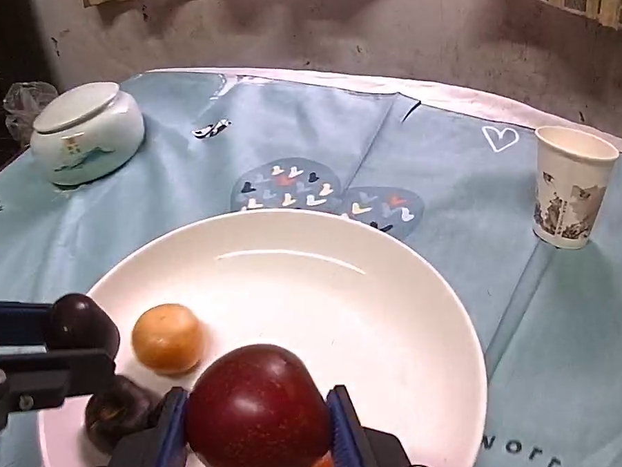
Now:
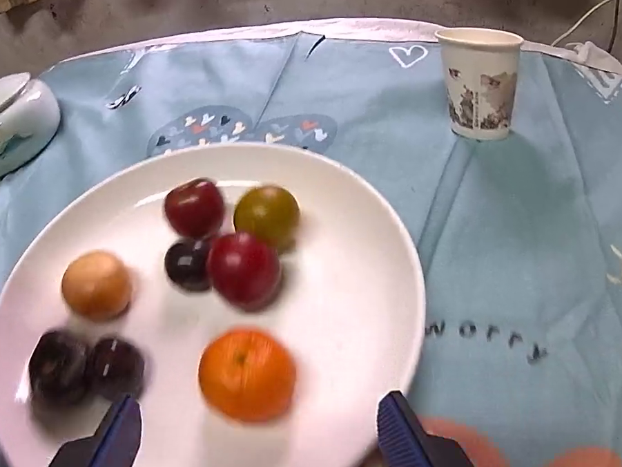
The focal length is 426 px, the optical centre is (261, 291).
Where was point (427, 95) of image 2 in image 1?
[514, 187]
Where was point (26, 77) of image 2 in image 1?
[115, 88]
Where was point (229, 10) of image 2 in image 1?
[321, 44]
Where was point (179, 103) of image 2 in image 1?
[268, 148]
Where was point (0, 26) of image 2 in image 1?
[89, 17]
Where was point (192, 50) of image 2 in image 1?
[286, 90]
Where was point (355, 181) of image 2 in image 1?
[438, 282]
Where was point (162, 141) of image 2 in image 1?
[247, 187]
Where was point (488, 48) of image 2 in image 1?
[584, 160]
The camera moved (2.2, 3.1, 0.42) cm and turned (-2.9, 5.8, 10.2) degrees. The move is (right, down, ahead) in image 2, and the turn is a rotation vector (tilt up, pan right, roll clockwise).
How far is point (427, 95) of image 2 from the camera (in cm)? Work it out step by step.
Same point in image 1: (514, 187)
Lens distortion: too large to triangulate
Estimated depth ≈ 33.2 cm
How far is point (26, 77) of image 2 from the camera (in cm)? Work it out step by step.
Same point in image 1: (115, 88)
Lens distortion: too large to triangulate
Estimated depth ≈ 38.6 cm
